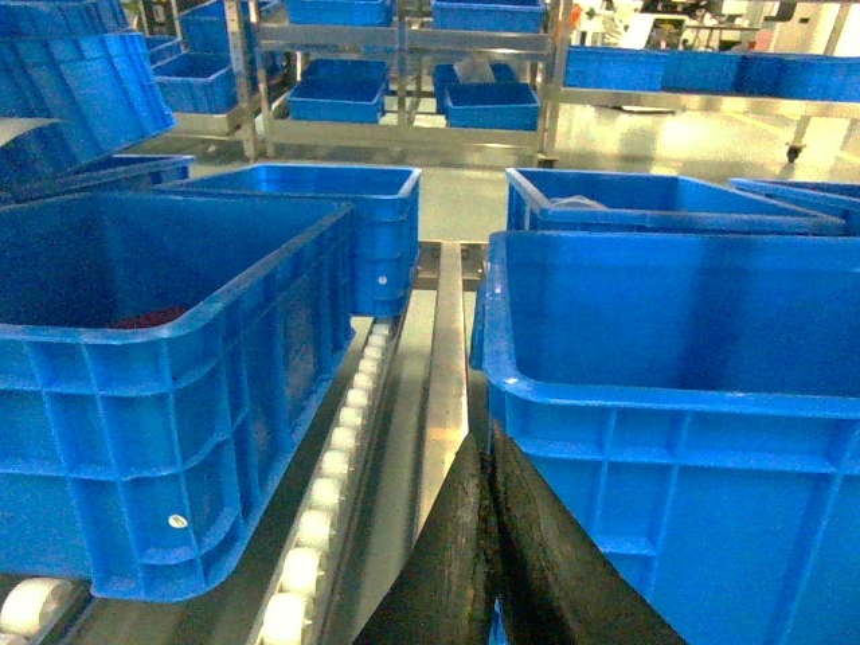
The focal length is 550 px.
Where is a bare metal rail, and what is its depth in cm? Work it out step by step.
Position in the image: (444, 390)
Edges: (429, 388), (466, 392)
Size in the image = sqrt((466 - 429)^2 + (392 - 388)^2) = 37 px
Actual size ≈ 3.9 cm
Depth = focal length * actual size / size in the image = 550 * 3.9 / 37 = 58.0 cm
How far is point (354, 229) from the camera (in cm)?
69.2
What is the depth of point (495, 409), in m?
0.239
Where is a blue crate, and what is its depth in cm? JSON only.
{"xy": [163, 390], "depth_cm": 24.9}
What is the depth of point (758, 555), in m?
0.241
